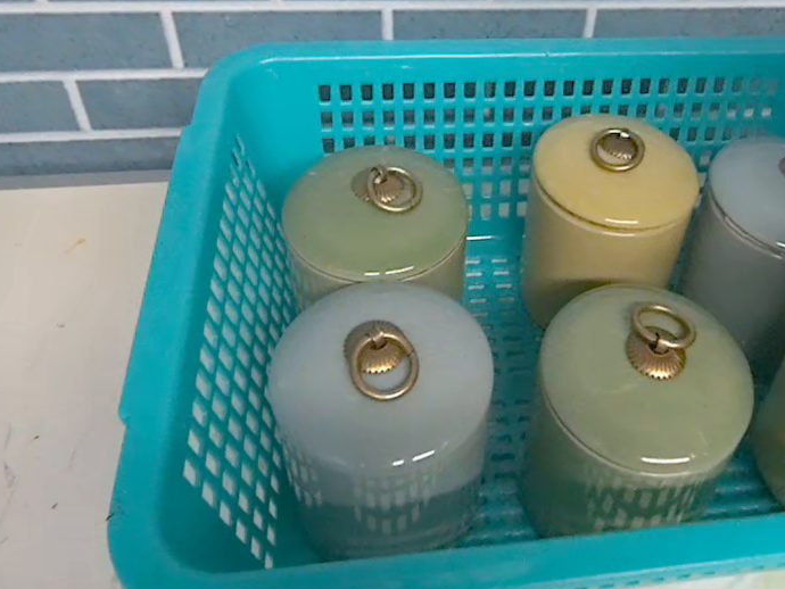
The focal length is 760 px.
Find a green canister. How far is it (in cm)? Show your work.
Location: (376, 216)
Edge pixels: (283, 227), (467, 221)
Size in the image = √((467 − 283)² + (227 − 221)²) = 184 px
True size ≈ 7.7 cm
Depth = focal length × true size ÷ size in the image = 760 × 7.7 ÷ 184 = 31.8 cm
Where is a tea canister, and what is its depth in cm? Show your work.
Location: (383, 358)
Edge pixels: (276, 427), (489, 407)
Size in the image = √((489 − 276)² + (427 − 407)²) = 214 px
True size ≈ 7.3 cm
Depth = focal length × true size ÷ size in the image = 760 × 7.3 ÷ 214 = 25.9 cm
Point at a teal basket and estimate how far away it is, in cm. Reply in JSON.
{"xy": [224, 524], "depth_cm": 26.3}
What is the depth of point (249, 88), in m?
0.371
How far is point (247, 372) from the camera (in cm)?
31.1
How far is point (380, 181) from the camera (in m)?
0.327
